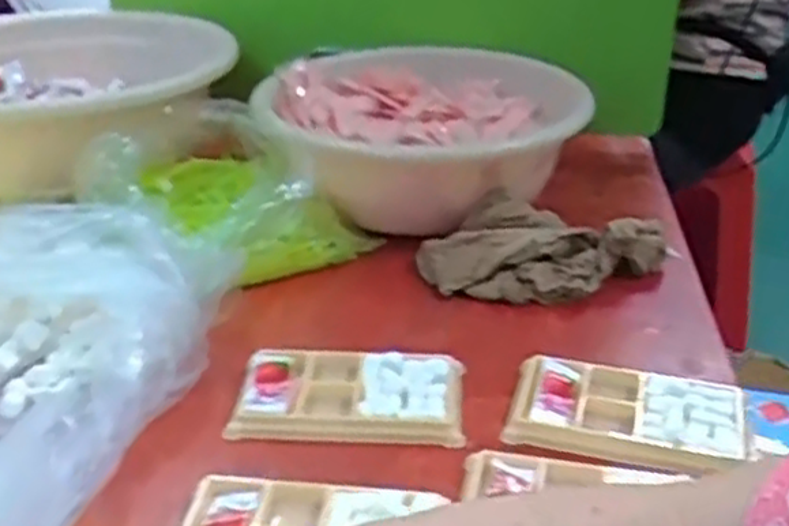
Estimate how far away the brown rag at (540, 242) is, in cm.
66.4
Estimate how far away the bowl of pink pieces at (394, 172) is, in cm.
78.5
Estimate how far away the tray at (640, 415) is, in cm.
52.7
